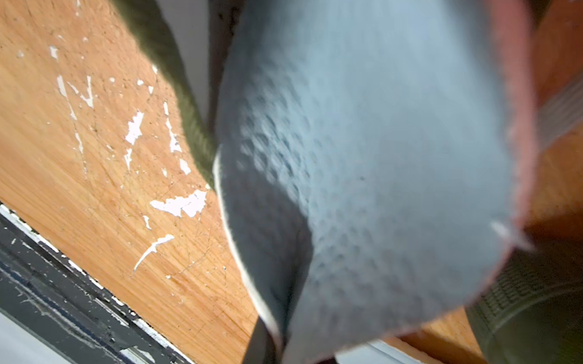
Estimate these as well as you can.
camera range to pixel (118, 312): 9.7 in.
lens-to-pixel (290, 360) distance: 2.9 in.
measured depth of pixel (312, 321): 3.0 in.
